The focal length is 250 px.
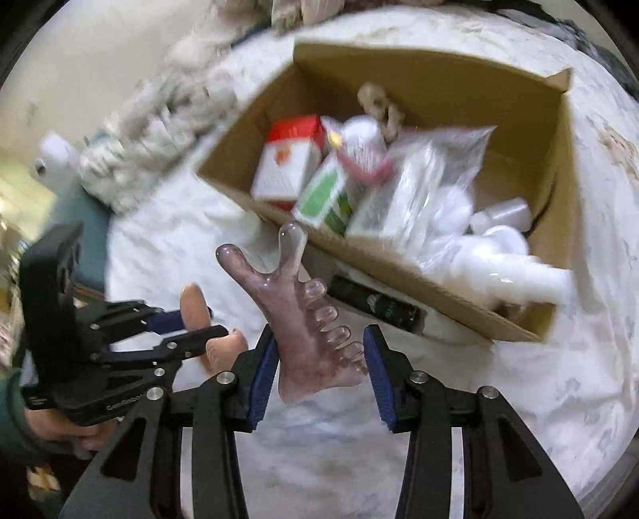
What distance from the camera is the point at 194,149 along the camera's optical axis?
424mm

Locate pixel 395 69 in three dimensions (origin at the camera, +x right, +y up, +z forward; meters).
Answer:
(0.064, 0.169, 0.155)

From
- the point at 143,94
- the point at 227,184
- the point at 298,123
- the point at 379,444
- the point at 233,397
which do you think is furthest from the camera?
the point at 143,94

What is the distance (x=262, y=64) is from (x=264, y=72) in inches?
4.22

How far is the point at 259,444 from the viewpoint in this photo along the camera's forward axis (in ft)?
0.564

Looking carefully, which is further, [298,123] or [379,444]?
[298,123]

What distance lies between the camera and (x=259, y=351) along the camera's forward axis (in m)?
0.092

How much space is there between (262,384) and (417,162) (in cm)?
14.8

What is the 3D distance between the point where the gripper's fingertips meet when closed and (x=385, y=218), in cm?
7.7

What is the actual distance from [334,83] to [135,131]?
1.570 ft

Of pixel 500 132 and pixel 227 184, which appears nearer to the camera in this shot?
pixel 500 132

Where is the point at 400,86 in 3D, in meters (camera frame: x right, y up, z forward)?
(0.072, 0.163, 0.171)

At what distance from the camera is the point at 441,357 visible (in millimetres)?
151

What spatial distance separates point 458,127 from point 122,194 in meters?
0.659

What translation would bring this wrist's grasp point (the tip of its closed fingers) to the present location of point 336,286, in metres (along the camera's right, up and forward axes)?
(0.011, 0.019, 0.073)

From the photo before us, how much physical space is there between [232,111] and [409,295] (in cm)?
50.3

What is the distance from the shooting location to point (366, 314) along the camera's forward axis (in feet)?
0.611

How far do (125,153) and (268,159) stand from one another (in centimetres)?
47.0

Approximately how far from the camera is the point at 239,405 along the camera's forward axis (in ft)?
0.209

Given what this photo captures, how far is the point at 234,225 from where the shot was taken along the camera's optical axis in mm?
275

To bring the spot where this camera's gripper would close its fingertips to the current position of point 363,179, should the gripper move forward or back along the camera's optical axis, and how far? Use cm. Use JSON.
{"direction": "forward", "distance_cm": 3.4}

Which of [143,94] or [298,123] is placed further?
[143,94]

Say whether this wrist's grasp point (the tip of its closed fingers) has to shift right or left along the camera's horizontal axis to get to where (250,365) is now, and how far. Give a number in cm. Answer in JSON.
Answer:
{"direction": "left", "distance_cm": 2.7}

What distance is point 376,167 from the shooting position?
0.156m

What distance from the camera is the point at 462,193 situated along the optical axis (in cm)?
12.5

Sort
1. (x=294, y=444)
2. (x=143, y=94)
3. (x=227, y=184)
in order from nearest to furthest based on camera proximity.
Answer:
(x=294, y=444) < (x=227, y=184) < (x=143, y=94)

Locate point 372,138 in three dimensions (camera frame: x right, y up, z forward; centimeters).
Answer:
(3.9, 9.8, 17.0)
